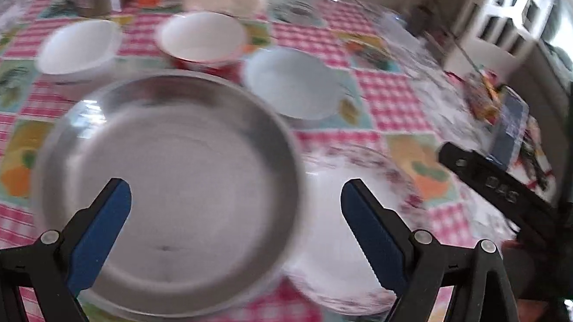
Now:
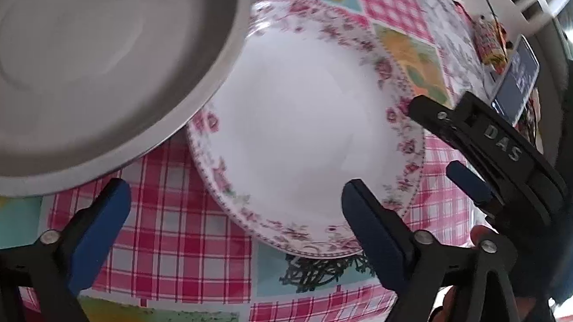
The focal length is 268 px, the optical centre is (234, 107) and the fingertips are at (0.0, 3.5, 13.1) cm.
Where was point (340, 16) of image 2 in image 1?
[359, 145]
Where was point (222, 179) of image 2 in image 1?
[304, 282]
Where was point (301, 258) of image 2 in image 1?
[357, 316]
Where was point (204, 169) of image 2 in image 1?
[291, 279]
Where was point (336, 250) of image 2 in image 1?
[377, 307]
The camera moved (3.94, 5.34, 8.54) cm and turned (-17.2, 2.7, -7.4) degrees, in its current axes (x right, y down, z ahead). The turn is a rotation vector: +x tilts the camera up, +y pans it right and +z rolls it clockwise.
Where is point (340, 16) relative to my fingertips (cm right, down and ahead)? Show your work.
Same point in image 1: (359, 145)
Lens distortion: too large to triangulate
Depth by eye ~ 19.7 cm
Right of the camera ~ 8.6 cm
Down from the camera ~ -7.4 cm
Offset = (right, down, depth) - fingertips = (8.6, -7.4, 19.7) - (0.0, 3.5, 13.1) = (8.6, -10.9, 6.6) cm
Is that point where the fingertips would close? no
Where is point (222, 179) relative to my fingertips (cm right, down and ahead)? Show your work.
Same point in image 1: (304, 282)
Lens distortion: too large to triangulate
Depth by eye ~ 13.9 cm
Right of the camera ~ -0.6 cm
Down from the camera ~ 3.9 cm
Offset = (right, down, depth) - fingertips = (-0.6, 3.9, 13.9) - (0.0, 3.5, 13.1) = (-0.6, 0.4, 0.8) cm
Is that point where the fingertips would close? maybe
